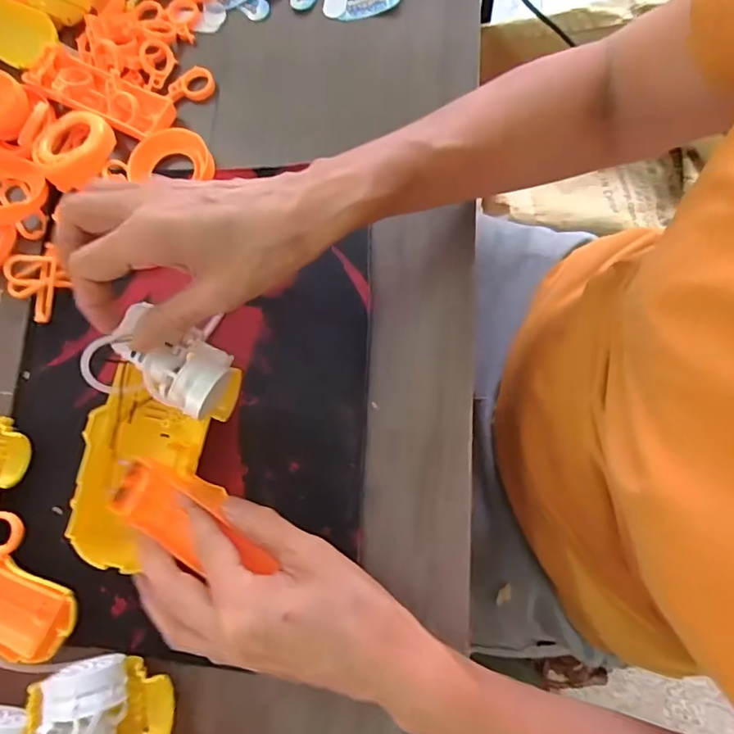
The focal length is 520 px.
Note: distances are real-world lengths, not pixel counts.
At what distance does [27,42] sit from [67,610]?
396 mm

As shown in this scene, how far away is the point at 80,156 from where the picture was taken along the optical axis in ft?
1.154

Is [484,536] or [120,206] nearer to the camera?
[120,206]

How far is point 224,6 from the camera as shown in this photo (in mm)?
404

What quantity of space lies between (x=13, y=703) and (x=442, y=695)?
248 millimetres

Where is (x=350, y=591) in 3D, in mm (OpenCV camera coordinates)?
(-8, 105, 243)

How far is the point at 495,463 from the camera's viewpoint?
0.405 metres

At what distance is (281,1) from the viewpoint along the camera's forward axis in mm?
398

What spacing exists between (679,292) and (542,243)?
260mm

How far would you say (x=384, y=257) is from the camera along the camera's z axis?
0.338 meters

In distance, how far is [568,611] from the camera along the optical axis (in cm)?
36.2

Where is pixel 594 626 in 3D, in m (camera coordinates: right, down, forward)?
(0.152, 0.173, 0.348)

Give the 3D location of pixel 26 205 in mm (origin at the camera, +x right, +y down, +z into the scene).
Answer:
(-238, -113, 365)

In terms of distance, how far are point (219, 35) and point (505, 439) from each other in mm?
378

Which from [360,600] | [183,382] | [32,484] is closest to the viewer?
[360,600]

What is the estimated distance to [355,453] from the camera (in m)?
0.319

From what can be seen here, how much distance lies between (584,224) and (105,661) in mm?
620

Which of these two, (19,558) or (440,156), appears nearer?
(440,156)

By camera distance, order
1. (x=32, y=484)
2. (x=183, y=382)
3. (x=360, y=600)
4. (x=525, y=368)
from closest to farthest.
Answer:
(x=360, y=600) < (x=183, y=382) < (x=32, y=484) < (x=525, y=368)

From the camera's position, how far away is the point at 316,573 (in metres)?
0.247

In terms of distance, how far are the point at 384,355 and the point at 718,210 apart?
7.37 inches

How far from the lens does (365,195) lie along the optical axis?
250mm

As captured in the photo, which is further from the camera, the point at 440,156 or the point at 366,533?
the point at 366,533
